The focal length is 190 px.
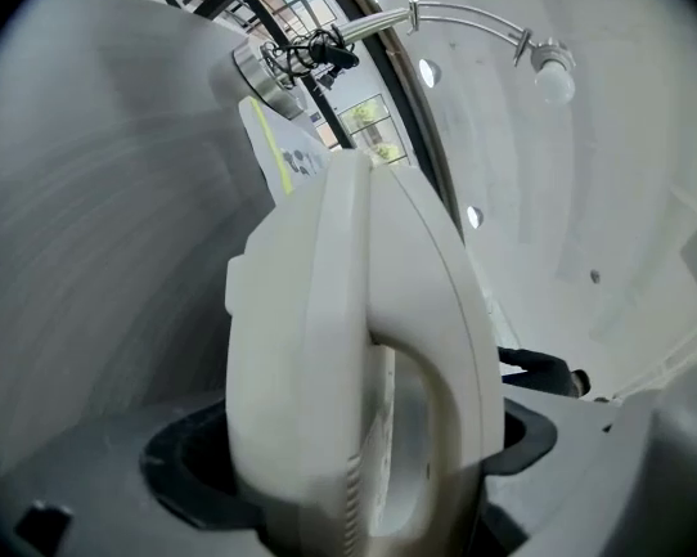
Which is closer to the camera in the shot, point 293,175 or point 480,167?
point 293,175

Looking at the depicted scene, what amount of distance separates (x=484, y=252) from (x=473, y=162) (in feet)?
8.190

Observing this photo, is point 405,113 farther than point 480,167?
No

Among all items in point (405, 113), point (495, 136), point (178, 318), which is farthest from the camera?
point (495, 136)

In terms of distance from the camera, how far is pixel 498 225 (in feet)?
14.313

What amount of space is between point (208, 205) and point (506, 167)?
17.291 feet

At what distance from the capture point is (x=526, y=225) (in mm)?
3325

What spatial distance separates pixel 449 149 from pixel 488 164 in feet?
6.024

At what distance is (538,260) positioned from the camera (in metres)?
3.192

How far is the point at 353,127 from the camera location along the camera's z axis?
17.722 feet

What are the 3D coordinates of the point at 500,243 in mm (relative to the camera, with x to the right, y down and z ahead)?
(3915, -950, 4191)

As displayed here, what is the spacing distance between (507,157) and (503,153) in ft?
0.456

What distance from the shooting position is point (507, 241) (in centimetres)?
402.4

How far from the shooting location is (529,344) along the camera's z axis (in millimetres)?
2887

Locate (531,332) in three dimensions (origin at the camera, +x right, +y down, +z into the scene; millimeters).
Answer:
(3701, 1055, 2914)

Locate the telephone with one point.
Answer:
(358,387)

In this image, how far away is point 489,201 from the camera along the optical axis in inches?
173.24

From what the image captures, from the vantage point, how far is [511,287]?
3674mm
